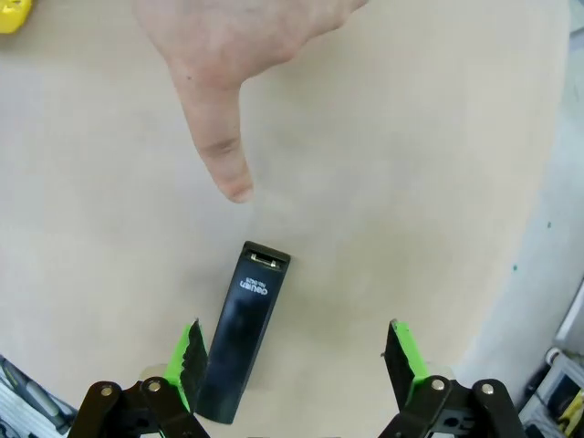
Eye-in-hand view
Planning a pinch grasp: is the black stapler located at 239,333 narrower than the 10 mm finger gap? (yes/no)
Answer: No
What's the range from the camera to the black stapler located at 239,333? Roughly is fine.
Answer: About 188 mm
